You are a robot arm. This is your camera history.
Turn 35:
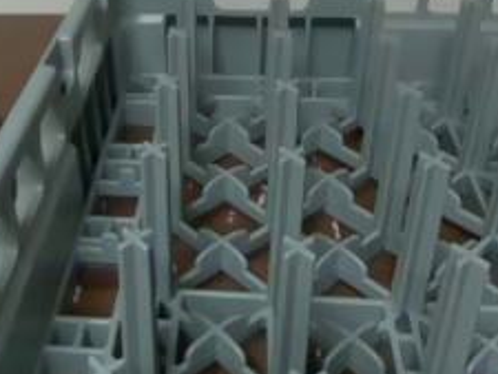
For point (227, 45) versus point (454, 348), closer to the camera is point (454, 348).
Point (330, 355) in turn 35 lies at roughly 11.6 inches from the camera.
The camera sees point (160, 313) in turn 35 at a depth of 12.7 inches.
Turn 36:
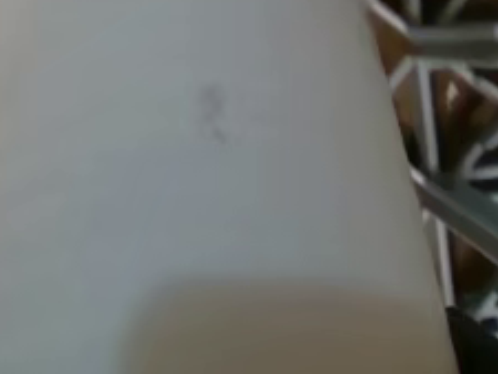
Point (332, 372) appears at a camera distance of 2.9 inches.
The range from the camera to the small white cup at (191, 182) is 3.0 inches.
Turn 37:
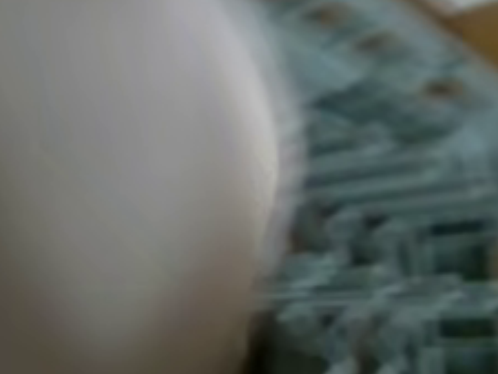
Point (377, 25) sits 12.7 inches from the camera.
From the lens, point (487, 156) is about 18.1 inches away.
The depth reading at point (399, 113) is 15.9 inches.
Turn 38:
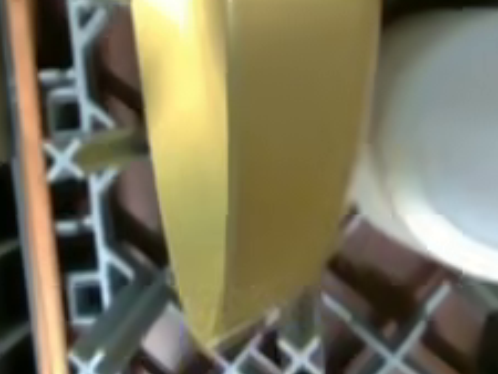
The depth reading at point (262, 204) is 3.9 inches.
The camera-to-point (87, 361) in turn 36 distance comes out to 2.7 inches.
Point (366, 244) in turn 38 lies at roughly 10.5 inches from the camera.
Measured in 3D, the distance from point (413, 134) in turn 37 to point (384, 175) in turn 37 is 1.2 inches.
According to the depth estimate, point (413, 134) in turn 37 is 16.8 inches from the camera.
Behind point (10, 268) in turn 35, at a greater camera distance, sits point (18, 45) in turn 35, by 11.5 inches.
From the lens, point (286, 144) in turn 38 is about 3.7 inches away.
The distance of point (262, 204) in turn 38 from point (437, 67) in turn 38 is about 2.9 inches.
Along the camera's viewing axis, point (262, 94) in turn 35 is 18.4 inches out.
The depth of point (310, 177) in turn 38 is 3.9 inches.
